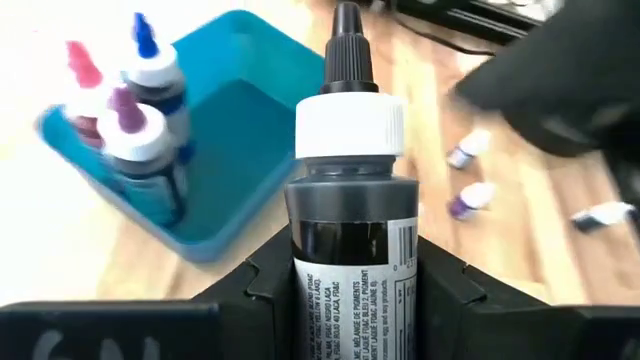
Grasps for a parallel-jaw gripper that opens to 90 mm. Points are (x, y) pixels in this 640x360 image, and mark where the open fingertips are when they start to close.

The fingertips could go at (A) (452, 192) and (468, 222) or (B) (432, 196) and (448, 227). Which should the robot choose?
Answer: A

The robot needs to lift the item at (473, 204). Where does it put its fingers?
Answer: [[443, 184], [486, 226]]

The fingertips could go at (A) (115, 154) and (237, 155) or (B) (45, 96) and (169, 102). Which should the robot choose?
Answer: B

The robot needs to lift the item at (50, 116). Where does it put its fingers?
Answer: [[28, 120], [193, 137]]

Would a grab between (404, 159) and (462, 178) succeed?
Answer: No

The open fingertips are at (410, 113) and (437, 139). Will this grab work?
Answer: No

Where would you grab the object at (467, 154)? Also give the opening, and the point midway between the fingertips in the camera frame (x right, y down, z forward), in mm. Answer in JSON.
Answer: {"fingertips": [[448, 142], [477, 169]], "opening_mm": 39, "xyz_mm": [142, -27, 326]}

